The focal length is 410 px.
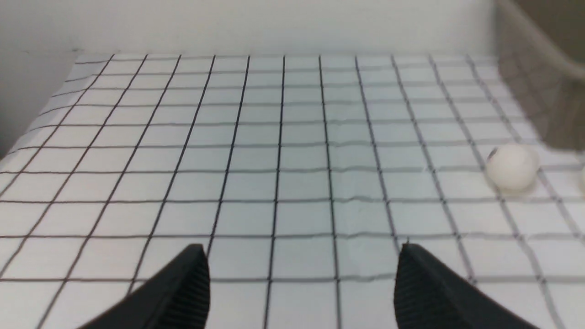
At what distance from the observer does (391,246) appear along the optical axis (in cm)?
30.2

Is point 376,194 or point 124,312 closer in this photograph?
point 124,312

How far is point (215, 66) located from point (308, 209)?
0.896 feet

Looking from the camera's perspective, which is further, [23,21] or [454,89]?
[23,21]

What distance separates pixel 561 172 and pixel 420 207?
0.147m

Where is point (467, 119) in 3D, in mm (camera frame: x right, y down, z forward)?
(181, -52, 431)

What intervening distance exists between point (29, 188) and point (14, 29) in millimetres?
316

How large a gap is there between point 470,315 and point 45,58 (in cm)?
62.8

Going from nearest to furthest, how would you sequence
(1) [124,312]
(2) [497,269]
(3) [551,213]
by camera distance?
1. (1) [124,312]
2. (2) [497,269]
3. (3) [551,213]

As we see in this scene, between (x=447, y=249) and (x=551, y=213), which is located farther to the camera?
(x=551, y=213)

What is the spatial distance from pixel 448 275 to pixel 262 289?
0.629ft

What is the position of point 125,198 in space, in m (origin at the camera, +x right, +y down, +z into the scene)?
(-0.136, 0.024, 0.334)

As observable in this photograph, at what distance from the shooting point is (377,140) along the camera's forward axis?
402mm

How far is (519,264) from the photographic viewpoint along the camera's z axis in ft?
0.966

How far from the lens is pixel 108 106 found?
1.453 ft

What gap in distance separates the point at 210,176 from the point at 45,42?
36.1cm

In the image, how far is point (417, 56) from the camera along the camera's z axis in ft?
1.784

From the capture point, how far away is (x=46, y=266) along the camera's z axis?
0.280 metres

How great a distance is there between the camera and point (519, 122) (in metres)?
0.428

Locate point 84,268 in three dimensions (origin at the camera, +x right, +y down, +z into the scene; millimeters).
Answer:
(-141, 67, 280)

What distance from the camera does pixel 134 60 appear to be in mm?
529

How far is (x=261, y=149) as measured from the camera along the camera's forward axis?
0.390 metres

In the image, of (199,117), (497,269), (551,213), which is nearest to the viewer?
(497,269)
